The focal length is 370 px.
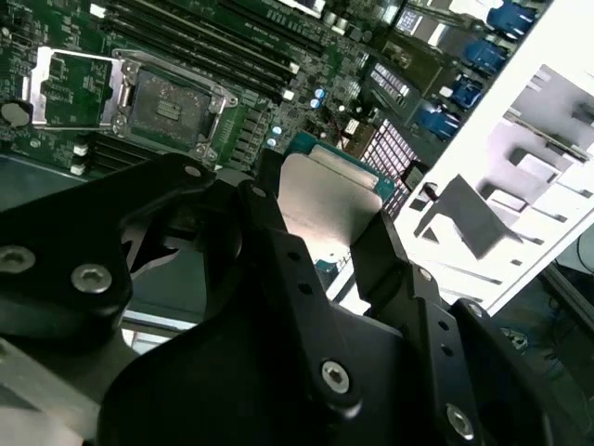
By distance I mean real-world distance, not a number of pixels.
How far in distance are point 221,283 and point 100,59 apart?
276 millimetres

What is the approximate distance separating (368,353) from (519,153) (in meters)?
0.392

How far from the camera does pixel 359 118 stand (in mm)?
327

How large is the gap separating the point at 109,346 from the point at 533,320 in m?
2.350

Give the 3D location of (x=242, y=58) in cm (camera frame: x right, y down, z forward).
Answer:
(-4.3, -13.2, 29.7)

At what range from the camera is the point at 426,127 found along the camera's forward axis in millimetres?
223

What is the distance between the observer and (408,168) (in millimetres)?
225

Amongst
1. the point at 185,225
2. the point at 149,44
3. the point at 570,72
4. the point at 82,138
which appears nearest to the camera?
the point at 185,225

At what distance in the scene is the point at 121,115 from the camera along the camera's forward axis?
30.9cm

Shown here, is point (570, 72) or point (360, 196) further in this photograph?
point (570, 72)

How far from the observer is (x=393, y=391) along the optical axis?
2.85 inches

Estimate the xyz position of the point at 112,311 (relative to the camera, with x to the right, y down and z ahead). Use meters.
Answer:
(-0.030, 0.015, 0.061)

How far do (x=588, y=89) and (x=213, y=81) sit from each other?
1.189ft

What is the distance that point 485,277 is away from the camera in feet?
1.696

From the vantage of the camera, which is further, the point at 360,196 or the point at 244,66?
the point at 244,66

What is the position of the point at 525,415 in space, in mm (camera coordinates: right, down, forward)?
(51, 43, 81)

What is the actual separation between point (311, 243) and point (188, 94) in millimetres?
216

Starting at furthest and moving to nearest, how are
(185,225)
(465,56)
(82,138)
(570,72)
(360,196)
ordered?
(570,72) > (82,138) > (465,56) > (360,196) > (185,225)

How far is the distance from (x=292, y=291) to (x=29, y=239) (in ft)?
0.160

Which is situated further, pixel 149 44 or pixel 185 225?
pixel 149 44

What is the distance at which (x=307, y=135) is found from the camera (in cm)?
13.2

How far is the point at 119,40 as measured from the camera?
0.281 metres

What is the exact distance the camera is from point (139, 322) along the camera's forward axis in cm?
24.9
